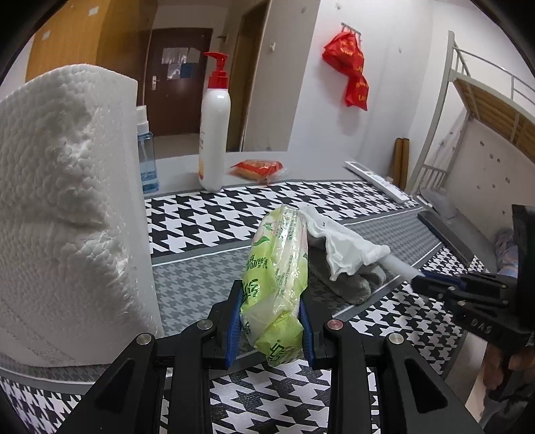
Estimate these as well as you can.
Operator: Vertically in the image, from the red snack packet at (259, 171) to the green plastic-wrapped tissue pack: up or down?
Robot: down
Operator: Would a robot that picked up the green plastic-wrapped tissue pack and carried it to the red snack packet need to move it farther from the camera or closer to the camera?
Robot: farther
